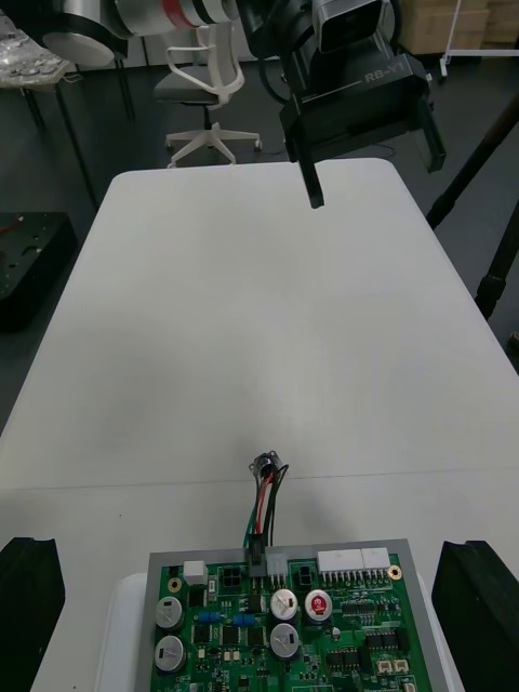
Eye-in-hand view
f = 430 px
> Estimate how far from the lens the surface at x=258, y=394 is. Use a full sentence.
The distance between the camera and the surface at x=258, y=394 comes out to 0.603 m.
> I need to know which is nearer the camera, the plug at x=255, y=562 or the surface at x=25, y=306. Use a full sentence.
Between the surface at x=25, y=306 and the plug at x=255, y=562, the nearer to the camera turns out to be the plug at x=255, y=562.
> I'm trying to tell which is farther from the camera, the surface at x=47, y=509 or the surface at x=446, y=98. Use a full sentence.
Of the two, the surface at x=47, y=509 and the surface at x=446, y=98, the farther is the surface at x=446, y=98.
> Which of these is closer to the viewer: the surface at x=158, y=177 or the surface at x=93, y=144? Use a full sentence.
Weighing the surface at x=158, y=177 against the surface at x=93, y=144 for camera distance, the nearer is the surface at x=158, y=177.
